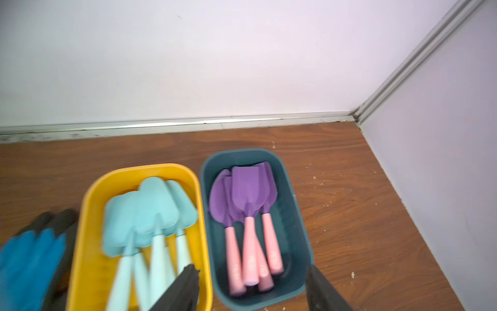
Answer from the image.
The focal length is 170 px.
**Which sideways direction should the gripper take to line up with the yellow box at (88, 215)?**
Left.

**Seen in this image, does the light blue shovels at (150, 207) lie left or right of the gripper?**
Left.

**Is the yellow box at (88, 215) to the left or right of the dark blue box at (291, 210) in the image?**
Left.

